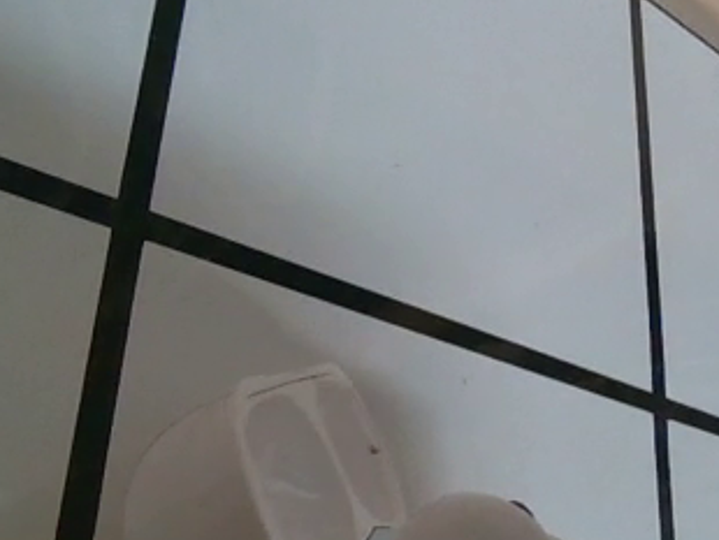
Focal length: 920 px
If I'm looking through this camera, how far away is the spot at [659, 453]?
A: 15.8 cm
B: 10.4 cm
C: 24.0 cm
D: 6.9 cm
A
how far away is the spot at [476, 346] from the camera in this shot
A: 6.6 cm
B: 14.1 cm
B
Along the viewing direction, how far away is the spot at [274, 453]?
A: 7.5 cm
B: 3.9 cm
A
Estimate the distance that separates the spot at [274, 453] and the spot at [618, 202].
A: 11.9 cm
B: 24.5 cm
A
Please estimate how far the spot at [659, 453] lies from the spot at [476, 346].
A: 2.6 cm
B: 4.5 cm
B
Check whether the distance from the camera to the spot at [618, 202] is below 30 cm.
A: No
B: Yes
B
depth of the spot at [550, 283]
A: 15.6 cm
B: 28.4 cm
A
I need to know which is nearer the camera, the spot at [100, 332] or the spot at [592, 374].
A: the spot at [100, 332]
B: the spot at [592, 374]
A
